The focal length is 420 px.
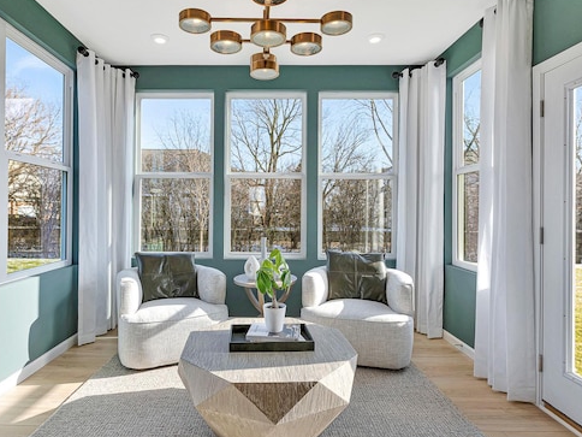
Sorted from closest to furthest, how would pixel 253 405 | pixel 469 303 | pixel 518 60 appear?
pixel 253 405 < pixel 518 60 < pixel 469 303

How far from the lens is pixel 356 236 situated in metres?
4.53

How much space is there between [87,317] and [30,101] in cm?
188

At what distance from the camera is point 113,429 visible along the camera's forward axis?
216 centimetres

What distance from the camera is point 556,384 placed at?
2.60 m

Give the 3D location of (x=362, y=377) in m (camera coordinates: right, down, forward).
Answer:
(0.50, 1.13, 3.00)

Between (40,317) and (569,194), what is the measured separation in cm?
366

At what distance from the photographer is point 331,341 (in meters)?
2.28

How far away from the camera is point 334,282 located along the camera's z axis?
11.9 ft

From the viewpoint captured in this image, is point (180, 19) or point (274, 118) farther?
point (274, 118)

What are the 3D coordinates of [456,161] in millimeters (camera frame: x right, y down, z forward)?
(1545, -533, 4063)

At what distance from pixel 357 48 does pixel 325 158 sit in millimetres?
1116

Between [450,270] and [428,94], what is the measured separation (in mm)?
1677

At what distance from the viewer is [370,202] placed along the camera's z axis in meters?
4.55

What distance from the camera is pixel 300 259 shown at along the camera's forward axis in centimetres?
441

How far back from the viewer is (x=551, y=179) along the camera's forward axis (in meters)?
2.63

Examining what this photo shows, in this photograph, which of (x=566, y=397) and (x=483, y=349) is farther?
(x=483, y=349)

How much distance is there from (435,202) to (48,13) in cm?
371

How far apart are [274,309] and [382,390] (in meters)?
1.07

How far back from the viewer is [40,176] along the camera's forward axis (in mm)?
3217

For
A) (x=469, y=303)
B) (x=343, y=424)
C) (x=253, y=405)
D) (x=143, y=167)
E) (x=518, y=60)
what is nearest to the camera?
(x=253, y=405)

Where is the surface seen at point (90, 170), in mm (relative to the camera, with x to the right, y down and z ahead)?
(-1809, -434, 3605)

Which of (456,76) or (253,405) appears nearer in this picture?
(253,405)
